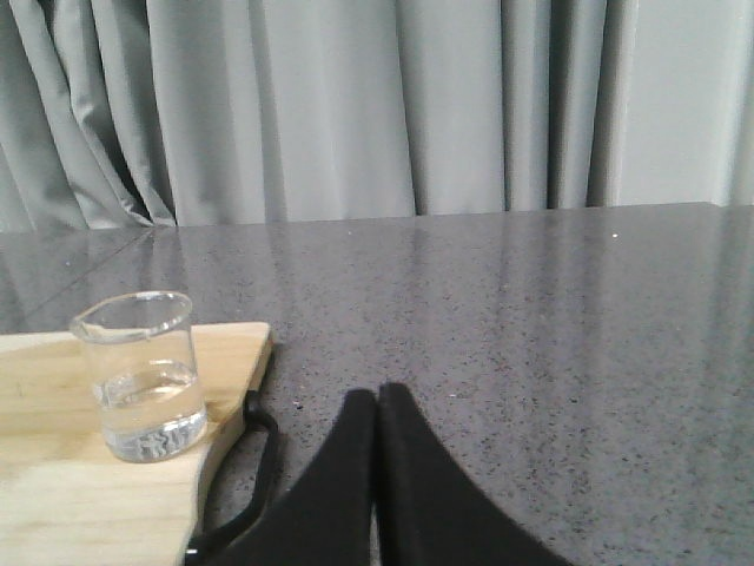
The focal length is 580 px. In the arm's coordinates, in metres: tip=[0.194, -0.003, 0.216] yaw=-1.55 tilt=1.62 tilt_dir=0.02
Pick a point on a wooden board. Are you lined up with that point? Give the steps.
Wooden board: pixel (77, 506)
Spot straight below the gripper: below the picture
Error right in the picture ≈ -0.126 m
Error up in the picture ≈ 0.087 m
Picture right, in the arm's axes = (cos(yaw), sin(yaw)) = (cos(-1.55), sin(-1.55)) = (0.021, -1.000)
Picture up, in the arm's axes = (-sin(yaw), cos(yaw)) = (1.000, 0.021)
Move = error right * picture right + error up * picture up = -0.126 * (0.021, -1.000) + 0.087 * (1.000, 0.021) = (0.084, 0.128) m
Target = tip + move = (0.194, -0.003) + (0.084, 0.128) = (0.278, 0.125) m
Distance to move = sqrt(0.084^2 + 0.128^2) = 0.153 m
Lined up (within 0.02 m)? 0.153 >= 0.02, so no
